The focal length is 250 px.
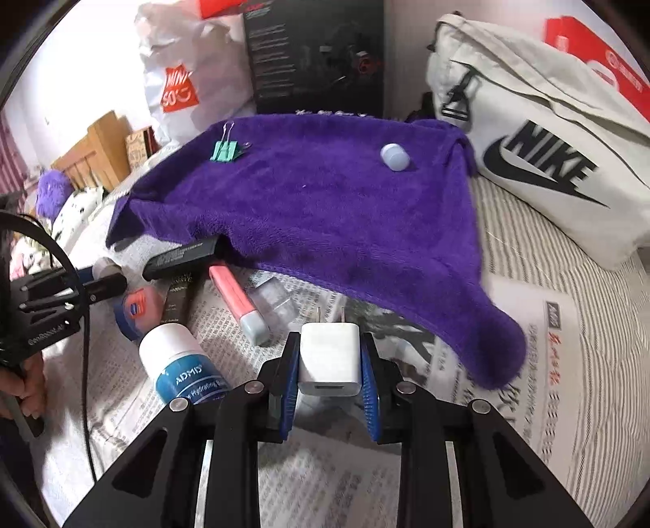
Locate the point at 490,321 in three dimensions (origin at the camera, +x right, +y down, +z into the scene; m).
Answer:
(0.076, 0.022, 0.100)

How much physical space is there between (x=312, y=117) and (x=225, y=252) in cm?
21.3

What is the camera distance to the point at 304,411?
11.1 cm

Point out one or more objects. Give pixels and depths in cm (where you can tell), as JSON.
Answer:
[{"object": "green binder clip", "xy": [224, 151], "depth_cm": 26.5}, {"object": "white USB wall charger", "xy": [329, 358], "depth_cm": 9.9}, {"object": "small white cap", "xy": [393, 157], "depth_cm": 21.6}, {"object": "blue-and-white ADMD jar", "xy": [183, 367], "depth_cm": 9.1}, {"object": "purple towel", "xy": [325, 210], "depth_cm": 19.3}, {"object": "newspaper", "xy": [540, 365]}]

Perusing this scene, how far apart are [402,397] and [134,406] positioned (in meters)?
0.157

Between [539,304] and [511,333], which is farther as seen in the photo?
[539,304]

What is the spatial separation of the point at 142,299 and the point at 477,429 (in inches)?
7.60

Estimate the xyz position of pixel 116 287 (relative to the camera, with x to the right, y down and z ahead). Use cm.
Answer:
(-18.1, 1.0, 15.4)

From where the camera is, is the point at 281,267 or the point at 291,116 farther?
the point at 291,116

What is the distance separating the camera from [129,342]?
5.26 inches

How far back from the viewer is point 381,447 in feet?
0.317

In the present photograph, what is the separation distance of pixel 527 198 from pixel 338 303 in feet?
0.740

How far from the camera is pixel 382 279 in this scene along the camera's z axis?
125 millimetres

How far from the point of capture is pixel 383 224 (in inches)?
7.05

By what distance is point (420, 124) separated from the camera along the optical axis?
0.238 meters

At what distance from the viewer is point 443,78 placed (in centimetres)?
18.7

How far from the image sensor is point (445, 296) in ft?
0.369

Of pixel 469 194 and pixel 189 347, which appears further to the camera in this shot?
pixel 469 194
